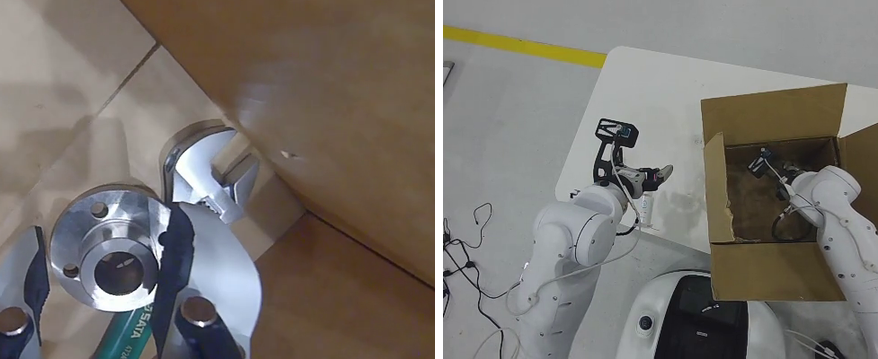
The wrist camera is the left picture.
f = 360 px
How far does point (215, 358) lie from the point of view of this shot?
3.0 in.
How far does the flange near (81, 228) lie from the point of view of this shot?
5.1 in.
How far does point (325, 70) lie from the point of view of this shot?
3.0 in.
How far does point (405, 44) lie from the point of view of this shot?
2.2 in.
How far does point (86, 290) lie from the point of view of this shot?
5.2 in.
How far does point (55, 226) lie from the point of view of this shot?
5.1 in.
